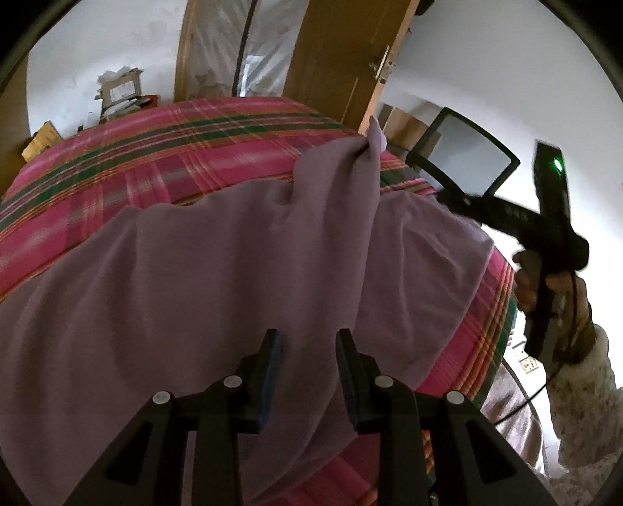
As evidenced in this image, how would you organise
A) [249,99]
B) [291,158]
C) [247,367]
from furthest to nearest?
[249,99] > [291,158] > [247,367]

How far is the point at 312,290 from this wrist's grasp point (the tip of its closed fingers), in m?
0.032

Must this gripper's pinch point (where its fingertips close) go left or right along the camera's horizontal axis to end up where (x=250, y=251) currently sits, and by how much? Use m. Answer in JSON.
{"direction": "left", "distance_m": 0.037}

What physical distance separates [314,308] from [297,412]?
0.208ft

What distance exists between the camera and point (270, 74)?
1.299 m

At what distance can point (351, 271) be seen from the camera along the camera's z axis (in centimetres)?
17.2

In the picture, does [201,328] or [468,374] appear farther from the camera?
[468,374]

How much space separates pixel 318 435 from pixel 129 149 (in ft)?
1.351

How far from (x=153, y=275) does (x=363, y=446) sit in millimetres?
166

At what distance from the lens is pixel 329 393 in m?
0.119

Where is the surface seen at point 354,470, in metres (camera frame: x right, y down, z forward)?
(0.028, 0.121, 0.109)

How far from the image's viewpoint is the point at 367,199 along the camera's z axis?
22.8 cm

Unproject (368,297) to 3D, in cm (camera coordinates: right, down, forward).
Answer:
(4.6, 1.9, 18.1)

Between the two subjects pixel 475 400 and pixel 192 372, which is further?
pixel 475 400

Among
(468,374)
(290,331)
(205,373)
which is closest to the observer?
(205,373)

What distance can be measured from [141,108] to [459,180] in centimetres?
146.4

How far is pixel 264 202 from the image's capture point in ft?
0.606

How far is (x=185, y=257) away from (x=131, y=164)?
228 mm

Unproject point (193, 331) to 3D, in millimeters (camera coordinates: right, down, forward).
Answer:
(-63, 31, 117)

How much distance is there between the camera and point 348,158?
275 mm

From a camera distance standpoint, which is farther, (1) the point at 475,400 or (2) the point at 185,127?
(2) the point at 185,127

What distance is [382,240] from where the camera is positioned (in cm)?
22.5

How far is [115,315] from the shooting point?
103 millimetres

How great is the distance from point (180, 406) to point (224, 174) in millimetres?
250

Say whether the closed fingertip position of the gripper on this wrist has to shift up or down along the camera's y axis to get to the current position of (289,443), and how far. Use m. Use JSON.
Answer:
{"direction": "down", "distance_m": 0.051}

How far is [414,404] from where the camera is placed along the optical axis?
0.063 m

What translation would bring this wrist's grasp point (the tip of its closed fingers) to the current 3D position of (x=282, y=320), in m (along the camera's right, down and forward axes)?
(-0.015, -0.008, 0.005)
